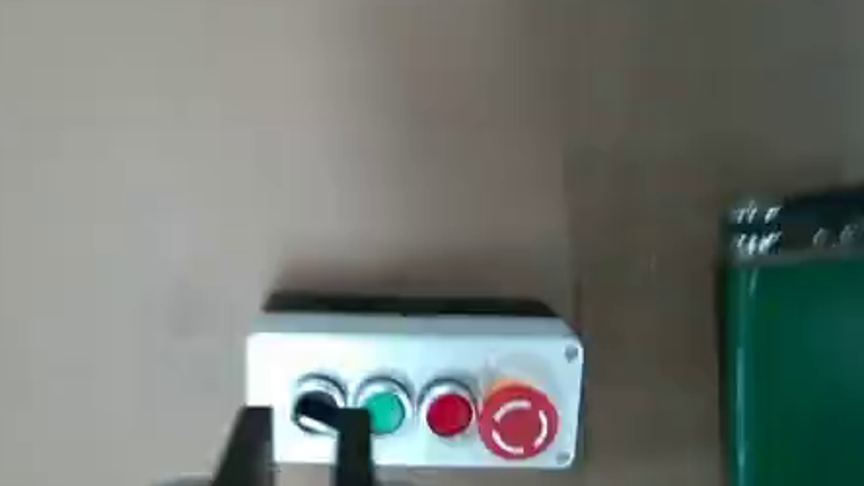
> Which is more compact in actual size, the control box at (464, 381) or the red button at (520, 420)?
red button
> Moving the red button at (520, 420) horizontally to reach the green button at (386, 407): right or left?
left
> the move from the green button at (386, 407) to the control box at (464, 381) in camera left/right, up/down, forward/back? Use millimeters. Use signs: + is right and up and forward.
(40, 11, 6)
